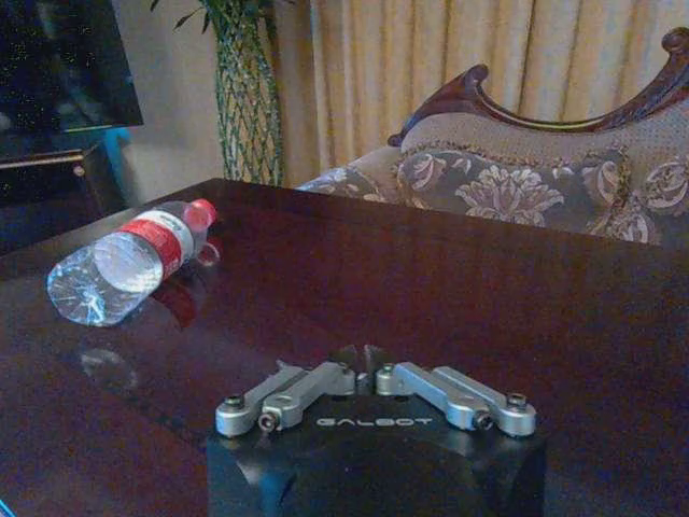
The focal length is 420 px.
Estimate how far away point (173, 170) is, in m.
2.611
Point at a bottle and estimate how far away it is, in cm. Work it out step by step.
Pixel: (99, 284)
Endpoints: (118, 230), (153, 289)
Span in the image = sqrt((153 - 118)^2 + (289 - 230)^2) = 69 px
Physical span: about 5.4 cm
Depth = focal length * physical span / span in the image = 420 * 5.4 / 69 = 32.9 cm
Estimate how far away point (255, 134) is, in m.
2.125
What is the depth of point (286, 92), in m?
2.554
